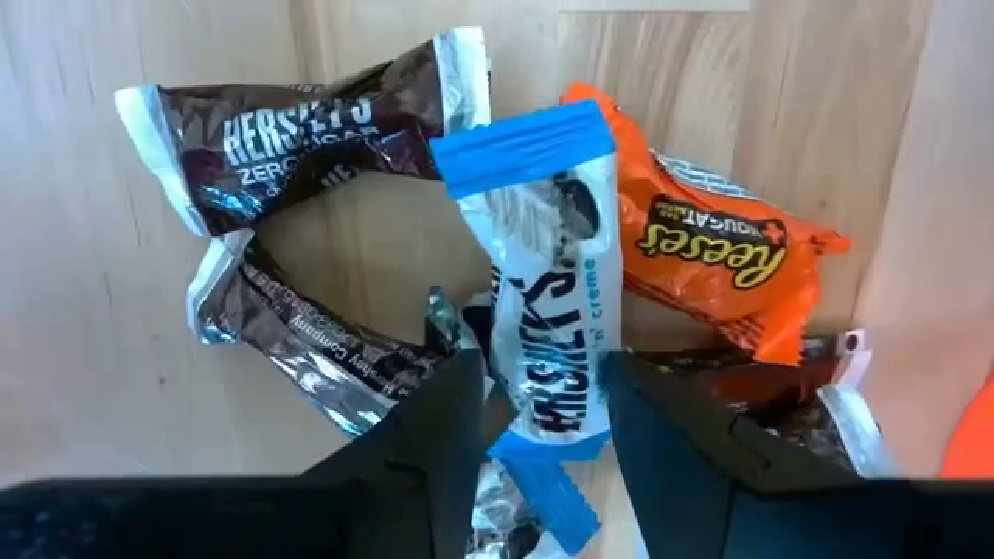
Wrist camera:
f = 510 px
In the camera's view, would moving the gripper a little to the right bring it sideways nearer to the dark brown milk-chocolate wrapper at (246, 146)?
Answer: no
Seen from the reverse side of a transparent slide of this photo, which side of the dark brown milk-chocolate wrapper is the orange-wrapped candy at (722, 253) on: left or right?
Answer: left
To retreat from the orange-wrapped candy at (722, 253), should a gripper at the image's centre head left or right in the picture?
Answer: left
